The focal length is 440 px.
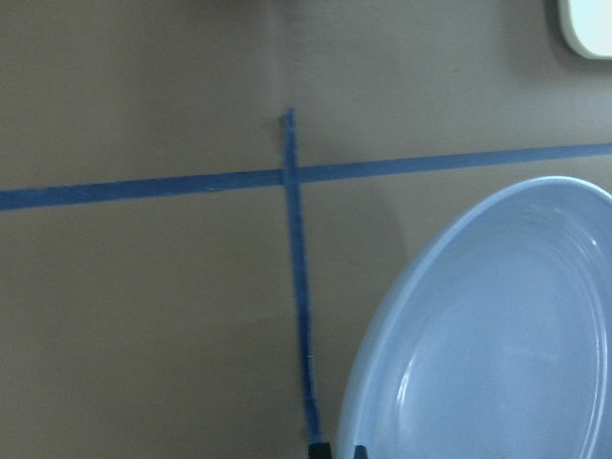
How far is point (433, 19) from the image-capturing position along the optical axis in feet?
1.036

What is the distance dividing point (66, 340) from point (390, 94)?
243 mm

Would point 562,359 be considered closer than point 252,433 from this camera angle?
Yes

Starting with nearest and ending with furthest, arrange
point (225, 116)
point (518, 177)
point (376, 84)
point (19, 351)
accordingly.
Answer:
point (19, 351) → point (225, 116) → point (376, 84) → point (518, 177)

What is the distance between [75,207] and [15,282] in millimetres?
44

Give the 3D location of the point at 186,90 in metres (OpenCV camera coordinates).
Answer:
(-0.065, -0.078, 0.243)

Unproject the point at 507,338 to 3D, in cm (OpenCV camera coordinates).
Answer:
(9.8, 5.2, 21.8)

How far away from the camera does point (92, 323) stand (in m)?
0.225

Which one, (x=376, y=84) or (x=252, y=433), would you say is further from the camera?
(x=376, y=84)

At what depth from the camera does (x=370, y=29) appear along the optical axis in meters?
0.293

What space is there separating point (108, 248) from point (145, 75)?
0.304ft

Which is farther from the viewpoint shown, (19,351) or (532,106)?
(532,106)

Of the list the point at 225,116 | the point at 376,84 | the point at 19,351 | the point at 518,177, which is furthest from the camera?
the point at 518,177

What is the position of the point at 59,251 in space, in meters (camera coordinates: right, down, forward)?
(-0.121, 0.010, 0.218)

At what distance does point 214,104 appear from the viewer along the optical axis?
0.250 m

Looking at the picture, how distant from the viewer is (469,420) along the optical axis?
8.20 inches

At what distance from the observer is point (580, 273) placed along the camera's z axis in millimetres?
228

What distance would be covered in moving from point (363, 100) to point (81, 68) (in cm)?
16.6

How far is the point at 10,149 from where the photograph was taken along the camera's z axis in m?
0.209

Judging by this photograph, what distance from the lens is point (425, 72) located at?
0.314 meters

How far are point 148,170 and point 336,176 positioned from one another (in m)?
0.113

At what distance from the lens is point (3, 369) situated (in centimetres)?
20.9

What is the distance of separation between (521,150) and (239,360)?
273mm
